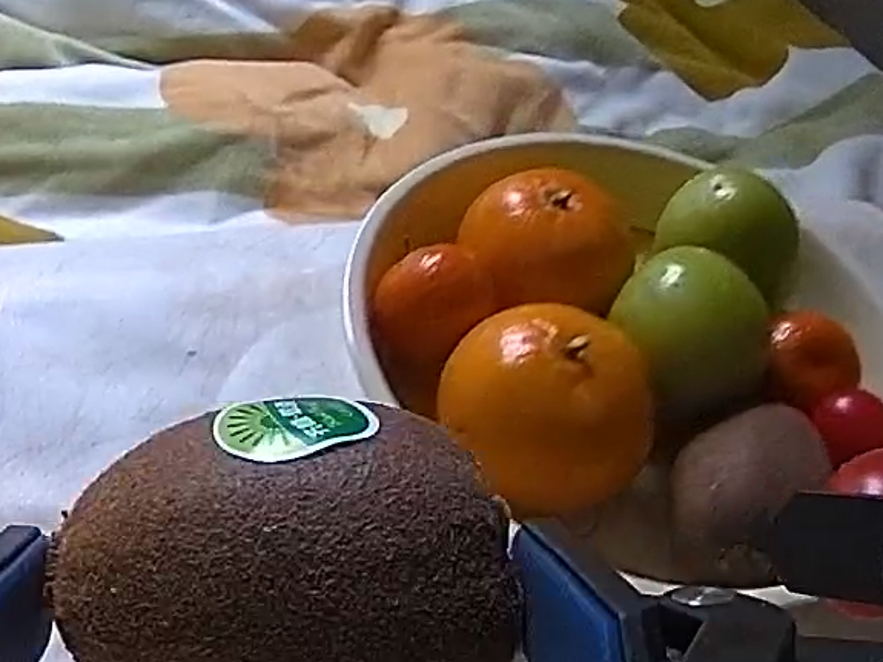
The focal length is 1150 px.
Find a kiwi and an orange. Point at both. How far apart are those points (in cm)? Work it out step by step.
Kiwi: pixel (330, 604), depth ≈ 12.8 cm
Orange: pixel (544, 389), depth ≈ 29.9 cm
Gap across the image ≈ 6.4 cm
Depth gap = 29.9 - 12.8 = 17.1 cm
Total distance = √(gap across the image² + depth gap²) = √(6.4² + 17.1²) = 18.3 cm
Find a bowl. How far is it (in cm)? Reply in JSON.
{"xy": [424, 201], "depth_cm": 38.4}
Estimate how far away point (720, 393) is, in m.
0.326
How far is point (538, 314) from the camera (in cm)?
31.5
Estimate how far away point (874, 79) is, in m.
0.799
